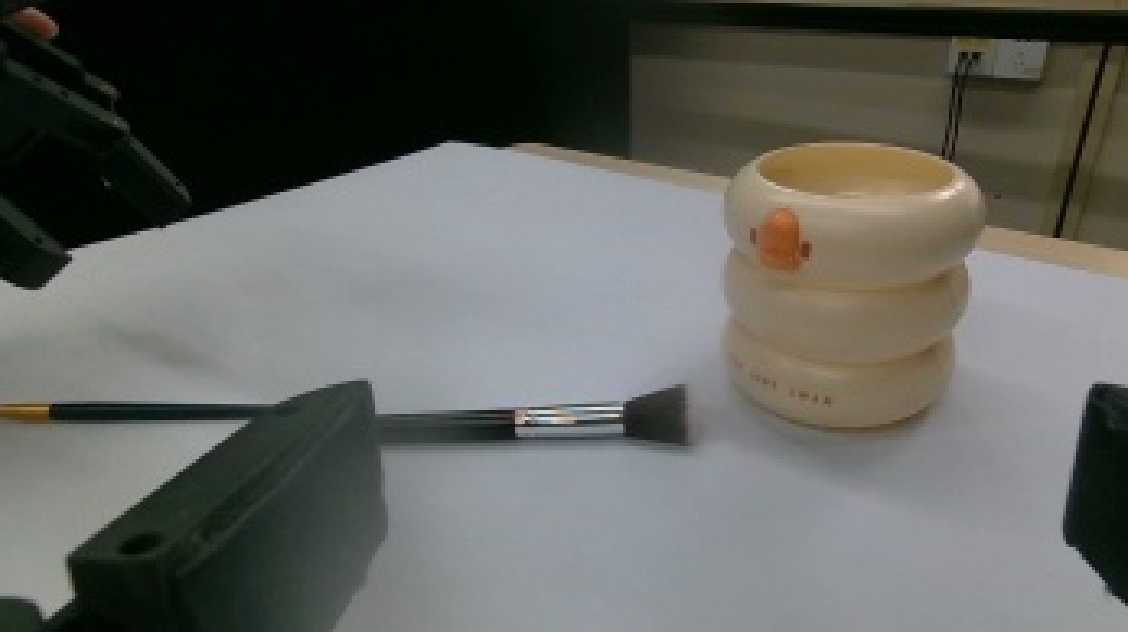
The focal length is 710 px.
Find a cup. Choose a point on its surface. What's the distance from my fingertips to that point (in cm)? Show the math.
Where the fingertips would meet: at (713, 396), depth ≈ 11.2 cm
Cup: at (852, 213), depth ≈ 24.9 cm
Forward = object depth − fingertip depth = 24.9 − 11.2 = 13.7 cm
Right of the fingertips ≈ 6.0 cm
Down from the fingertips ≈ -5.7 cm
Total distance = √(forward² + right² + down²) = √(13.7² + 6.0² + (-5.7)²) = 16.0 cm
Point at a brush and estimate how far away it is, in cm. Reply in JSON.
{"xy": [647, 415], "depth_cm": 29.1}
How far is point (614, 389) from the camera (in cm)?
33.1
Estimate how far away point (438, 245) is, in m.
0.495
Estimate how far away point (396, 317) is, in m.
0.403
